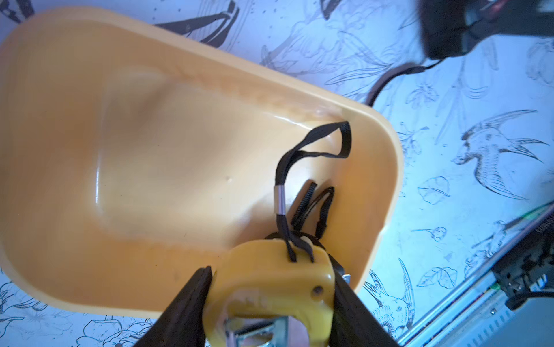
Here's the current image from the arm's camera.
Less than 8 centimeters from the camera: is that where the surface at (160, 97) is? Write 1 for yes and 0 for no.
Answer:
0
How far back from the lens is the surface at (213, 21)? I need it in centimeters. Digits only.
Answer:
15.3
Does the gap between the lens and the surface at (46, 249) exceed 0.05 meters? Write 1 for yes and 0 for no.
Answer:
1
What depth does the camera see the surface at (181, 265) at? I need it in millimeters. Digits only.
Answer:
175
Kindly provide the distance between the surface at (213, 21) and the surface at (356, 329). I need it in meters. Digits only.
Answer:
0.197
